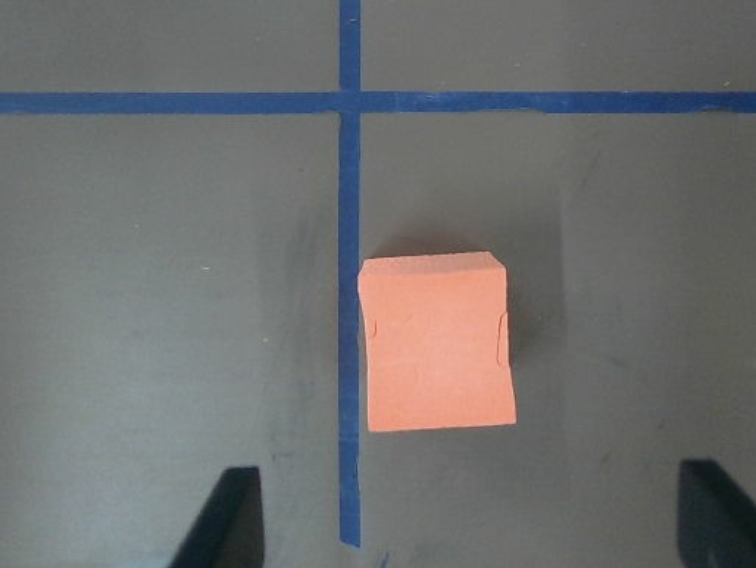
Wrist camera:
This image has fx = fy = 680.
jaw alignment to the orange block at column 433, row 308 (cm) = left: 0.6, up: 1.7
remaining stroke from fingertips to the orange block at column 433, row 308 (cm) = 10.9
